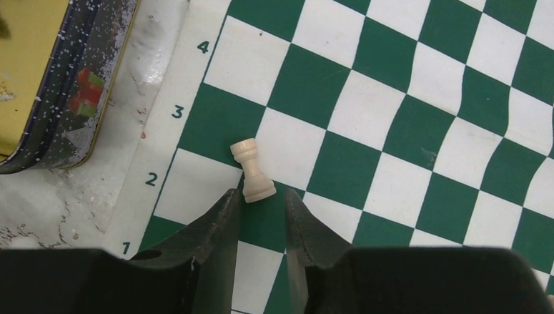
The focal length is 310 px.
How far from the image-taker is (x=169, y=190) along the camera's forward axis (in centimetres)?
16.1

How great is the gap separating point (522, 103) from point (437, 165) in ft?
0.254

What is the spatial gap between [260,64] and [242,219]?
0.085 m

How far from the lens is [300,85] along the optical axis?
0.571 ft

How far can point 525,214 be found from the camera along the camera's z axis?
0.675ft

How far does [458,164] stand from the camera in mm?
195

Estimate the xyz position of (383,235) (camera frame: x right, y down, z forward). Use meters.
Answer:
(0.064, 0.047, 0.185)

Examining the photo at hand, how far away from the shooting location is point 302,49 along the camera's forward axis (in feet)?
0.569

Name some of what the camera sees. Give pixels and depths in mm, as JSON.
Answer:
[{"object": "board", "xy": [399, 125], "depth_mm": 186}, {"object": "cream rook", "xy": [254, 171], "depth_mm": 163}]

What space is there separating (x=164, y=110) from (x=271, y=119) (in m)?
0.057

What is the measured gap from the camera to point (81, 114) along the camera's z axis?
0.131 meters

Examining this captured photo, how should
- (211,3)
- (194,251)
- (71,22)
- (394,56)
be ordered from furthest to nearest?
1. (394,56)
2. (211,3)
3. (71,22)
4. (194,251)

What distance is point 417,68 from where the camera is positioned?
7.41 inches

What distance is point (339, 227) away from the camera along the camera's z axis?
17.9cm

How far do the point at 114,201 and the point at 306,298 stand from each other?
134mm

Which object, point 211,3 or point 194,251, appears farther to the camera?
point 211,3

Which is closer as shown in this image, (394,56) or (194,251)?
(194,251)

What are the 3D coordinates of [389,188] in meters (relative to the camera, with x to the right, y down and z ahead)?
(0.068, 0.019, 0.185)
